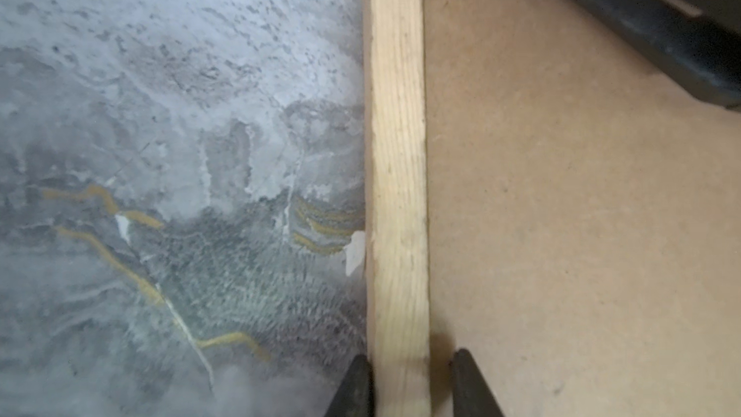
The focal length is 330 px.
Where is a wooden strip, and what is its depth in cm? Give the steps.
Location: (396, 157)
Edge pixels: (366, 172), (426, 170)
Span in the image = sqrt((426 - 366)**2 + (172 - 170)**2) = 60 px
Real span ~ 1.6 cm
Depth = focal length * real span / span in the image = 330 * 1.6 / 60 = 8.8 cm
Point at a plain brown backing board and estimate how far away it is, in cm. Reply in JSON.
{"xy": [663, 247], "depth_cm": 11.0}
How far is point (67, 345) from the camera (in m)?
0.09
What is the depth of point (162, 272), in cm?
9.1
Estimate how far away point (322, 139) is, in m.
0.10
